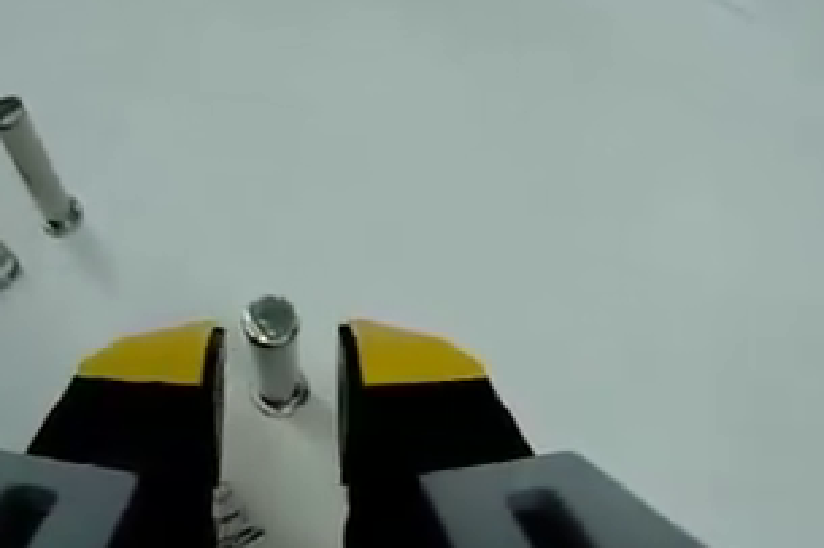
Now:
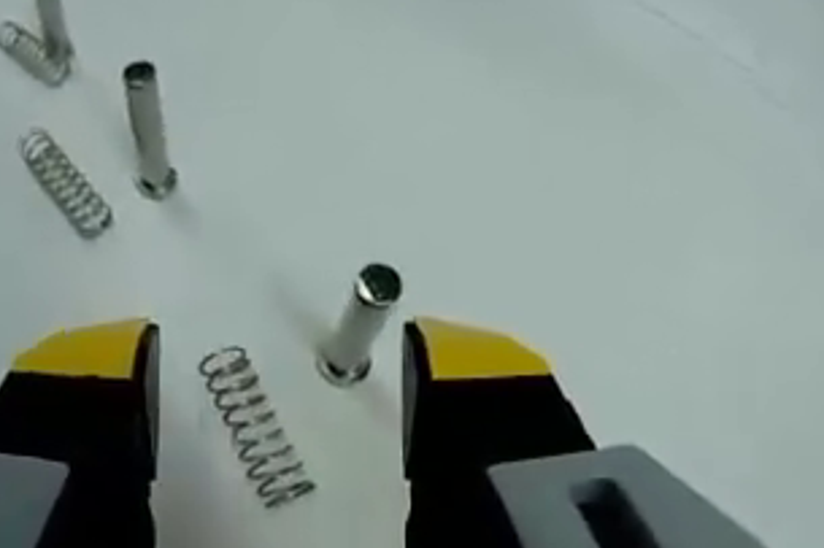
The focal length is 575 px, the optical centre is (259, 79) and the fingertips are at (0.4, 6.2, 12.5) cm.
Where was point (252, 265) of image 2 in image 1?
[168, 298]
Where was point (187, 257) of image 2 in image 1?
[102, 298]
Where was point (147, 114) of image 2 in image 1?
[28, 151]
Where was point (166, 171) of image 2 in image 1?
[67, 205]
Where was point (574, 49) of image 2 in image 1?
out of view
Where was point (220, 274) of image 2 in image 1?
[137, 311]
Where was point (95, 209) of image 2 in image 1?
[1, 259]
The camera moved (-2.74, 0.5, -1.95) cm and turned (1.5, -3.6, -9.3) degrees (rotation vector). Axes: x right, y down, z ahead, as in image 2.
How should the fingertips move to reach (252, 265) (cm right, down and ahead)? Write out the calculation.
Match in image 1: (168, 298)
Lens distortion: too large to triangulate
Depth by eye ≈ 19.9 cm
Right of the camera ≈ -0.2 cm
Down from the camera ≈ 6.7 cm
From the fingertips = (right, down, depth) - fingertips = (-0.2, 6.7, 19.9) - (0.4, 6.2, 12.5) = (-0.6, 0.5, 7.4) cm
Is that point where the fingertips would close? no
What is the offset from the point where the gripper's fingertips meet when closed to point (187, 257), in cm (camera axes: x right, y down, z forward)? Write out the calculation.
Match in image 1: (102, 298)
Lens distortion: too large to triangulate
Depth by eye ≈ 20.1 cm
Right of the camera ≈ -2.6 cm
Down from the camera ≈ 6.5 cm
From the fingertips = (right, down, depth) - fingertips = (-2.6, 6.5, 20.1) - (0.4, 6.2, 12.5) = (-3.0, 0.3, 7.6) cm
Is that point where the fingertips would close? no
